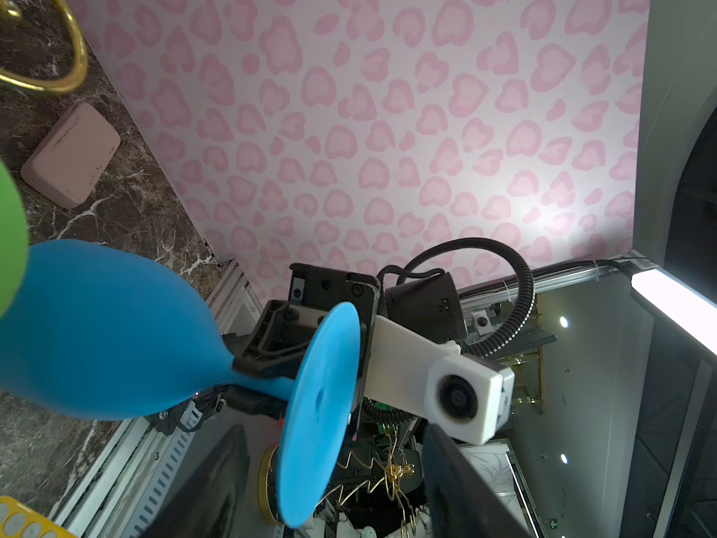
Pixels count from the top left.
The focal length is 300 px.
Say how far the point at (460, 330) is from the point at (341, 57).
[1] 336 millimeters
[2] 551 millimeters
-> [2] 551 millimeters
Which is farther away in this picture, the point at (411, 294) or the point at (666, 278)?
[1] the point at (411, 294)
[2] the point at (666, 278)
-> [2] the point at (666, 278)
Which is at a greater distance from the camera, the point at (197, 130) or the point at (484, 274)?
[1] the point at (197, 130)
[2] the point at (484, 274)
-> [2] the point at (484, 274)
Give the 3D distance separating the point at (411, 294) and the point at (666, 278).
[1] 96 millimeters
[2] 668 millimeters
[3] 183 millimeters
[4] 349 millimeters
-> [2] 668 millimeters
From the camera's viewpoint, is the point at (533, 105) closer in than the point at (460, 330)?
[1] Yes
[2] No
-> [2] No
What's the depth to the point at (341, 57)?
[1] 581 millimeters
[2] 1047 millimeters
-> [1] 581 millimeters
